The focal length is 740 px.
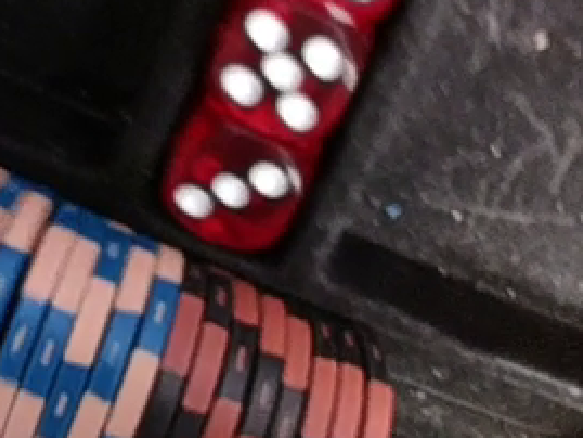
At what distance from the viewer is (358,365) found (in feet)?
0.29

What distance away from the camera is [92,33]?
9.3 cm

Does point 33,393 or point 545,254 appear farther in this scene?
point 545,254

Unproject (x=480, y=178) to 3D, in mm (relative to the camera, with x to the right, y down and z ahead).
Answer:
(27, -5, 102)

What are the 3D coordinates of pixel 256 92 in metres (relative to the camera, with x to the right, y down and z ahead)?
(-0.004, -0.014, 0.082)

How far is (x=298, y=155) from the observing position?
87mm

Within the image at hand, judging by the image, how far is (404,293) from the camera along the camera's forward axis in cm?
10.1

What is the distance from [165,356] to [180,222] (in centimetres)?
1.9

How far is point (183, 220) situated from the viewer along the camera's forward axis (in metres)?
0.09

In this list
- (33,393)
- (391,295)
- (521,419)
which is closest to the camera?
(33,393)

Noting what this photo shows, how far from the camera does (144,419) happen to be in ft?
0.25

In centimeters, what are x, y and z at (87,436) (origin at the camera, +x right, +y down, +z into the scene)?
(-2.1, 2.4, 7.6)

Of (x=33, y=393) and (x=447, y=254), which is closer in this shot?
(x=33, y=393)

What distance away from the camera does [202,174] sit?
0.09m

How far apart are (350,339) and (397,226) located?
21 millimetres

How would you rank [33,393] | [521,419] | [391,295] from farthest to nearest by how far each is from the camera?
[521,419] > [391,295] > [33,393]

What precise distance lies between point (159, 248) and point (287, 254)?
1.6 centimetres

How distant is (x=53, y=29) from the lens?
0.304 ft

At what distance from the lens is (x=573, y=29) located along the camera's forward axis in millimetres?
92

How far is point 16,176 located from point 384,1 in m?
0.05

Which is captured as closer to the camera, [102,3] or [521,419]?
[102,3]
